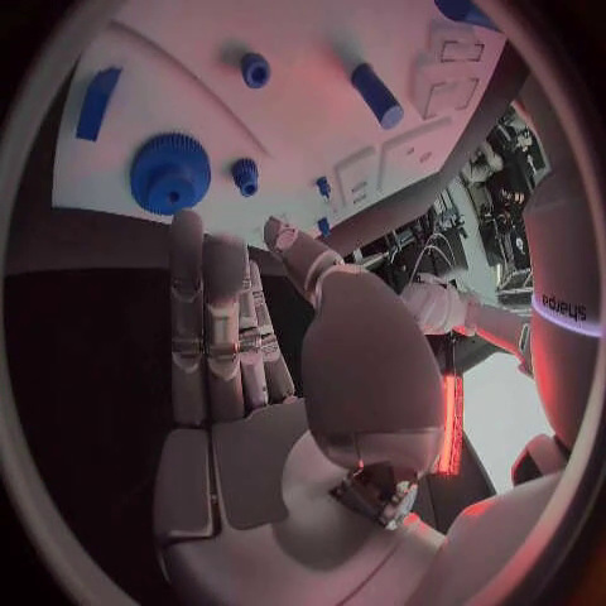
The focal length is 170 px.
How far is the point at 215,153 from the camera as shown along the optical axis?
0.104 metres

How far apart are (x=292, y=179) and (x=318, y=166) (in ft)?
0.109

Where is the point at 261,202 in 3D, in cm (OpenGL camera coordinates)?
(-4.5, 9.9, -19.2)

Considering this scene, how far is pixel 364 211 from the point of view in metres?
0.353

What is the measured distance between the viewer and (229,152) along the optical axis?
0.358ft

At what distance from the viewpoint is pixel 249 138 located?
105mm

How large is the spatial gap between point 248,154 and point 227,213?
0.077 metres

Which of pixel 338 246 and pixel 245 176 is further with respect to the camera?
pixel 338 246

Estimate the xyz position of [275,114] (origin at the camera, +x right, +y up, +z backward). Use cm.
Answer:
(-1.6, 10.9, -9.3)

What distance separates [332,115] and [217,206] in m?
0.135

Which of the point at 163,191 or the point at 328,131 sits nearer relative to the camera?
the point at 163,191

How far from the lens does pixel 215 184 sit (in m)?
0.135

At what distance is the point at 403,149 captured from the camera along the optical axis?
166 mm

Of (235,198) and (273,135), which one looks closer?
(273,135)

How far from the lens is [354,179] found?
0.702 ft

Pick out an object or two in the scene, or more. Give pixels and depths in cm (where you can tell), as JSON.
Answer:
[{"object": "blue flat bar", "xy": [96, 102]}, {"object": "blue cylinder", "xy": [378, 95]}, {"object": "blue gear", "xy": [169, 173], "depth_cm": 7.9}]

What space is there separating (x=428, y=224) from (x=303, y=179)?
0.744 metres

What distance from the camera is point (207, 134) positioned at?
3.39 inches
